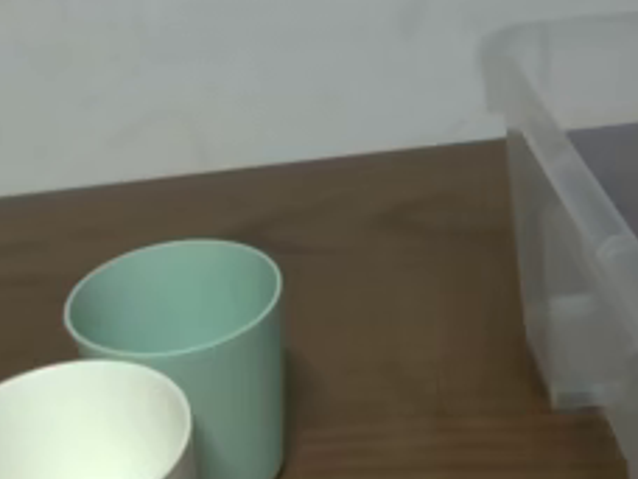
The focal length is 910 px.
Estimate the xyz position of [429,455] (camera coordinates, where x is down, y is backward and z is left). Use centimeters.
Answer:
(8.5, -35.3, -4.4)

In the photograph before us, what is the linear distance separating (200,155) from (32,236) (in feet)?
0.389

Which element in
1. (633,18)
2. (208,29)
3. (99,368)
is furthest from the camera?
(208,29)

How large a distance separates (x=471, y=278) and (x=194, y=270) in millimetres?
167

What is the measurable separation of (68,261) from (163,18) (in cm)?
15.9

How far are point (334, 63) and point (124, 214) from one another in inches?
6.34

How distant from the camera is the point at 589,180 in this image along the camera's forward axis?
0.812 ft

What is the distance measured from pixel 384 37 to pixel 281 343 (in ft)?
0.986

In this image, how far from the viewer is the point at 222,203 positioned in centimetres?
56.9

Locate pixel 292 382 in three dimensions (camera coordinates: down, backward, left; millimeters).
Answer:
(64, -402, 12)

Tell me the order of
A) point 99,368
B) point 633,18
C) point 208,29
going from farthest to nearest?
point 208,29 → point 633,18 → point 99,368

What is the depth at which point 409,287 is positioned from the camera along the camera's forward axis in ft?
1.518

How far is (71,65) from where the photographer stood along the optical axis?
572 mm

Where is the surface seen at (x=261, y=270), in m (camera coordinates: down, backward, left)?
(0.012, -0.332, 0.021)

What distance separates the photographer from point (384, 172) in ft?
1.920

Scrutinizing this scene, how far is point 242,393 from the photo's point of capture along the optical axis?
1.017 feet

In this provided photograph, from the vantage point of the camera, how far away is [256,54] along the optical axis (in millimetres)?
573

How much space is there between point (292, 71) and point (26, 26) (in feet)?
0.531

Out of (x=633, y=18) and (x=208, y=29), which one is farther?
(x=208, y=29)

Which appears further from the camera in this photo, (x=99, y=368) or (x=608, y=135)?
(x=608, y=135)

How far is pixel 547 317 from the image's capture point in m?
0.357

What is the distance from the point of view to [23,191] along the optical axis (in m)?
0.611

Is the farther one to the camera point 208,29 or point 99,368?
point 208,29
